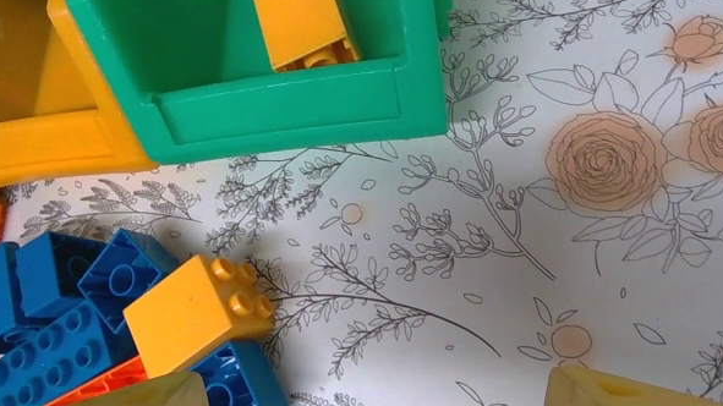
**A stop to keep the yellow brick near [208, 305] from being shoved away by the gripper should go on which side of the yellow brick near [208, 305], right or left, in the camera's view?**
Left

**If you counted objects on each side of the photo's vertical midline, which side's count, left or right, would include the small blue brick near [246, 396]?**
Left

